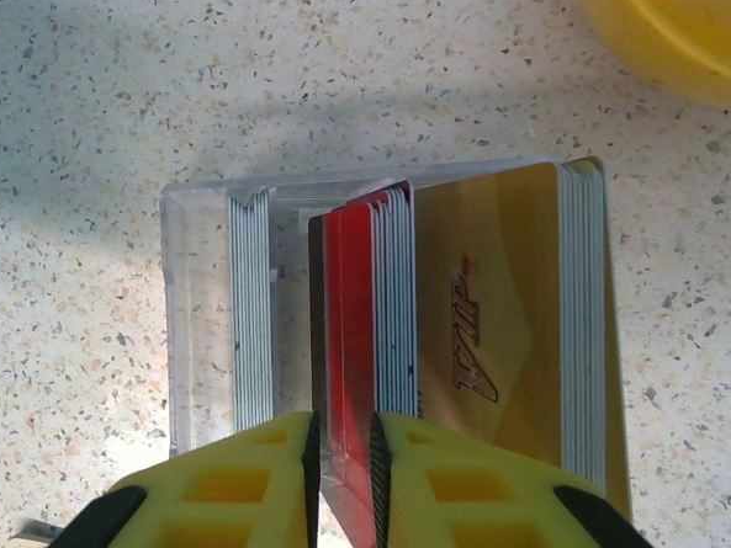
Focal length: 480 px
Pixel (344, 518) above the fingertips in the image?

No.

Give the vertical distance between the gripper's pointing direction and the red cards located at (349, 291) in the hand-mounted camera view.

Up by 1.3 centimeters.

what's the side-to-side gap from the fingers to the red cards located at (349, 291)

Right by 0.1 centimeters.

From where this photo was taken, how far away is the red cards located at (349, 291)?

11.7 centimeters.

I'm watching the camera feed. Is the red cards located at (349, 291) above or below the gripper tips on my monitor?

Above.

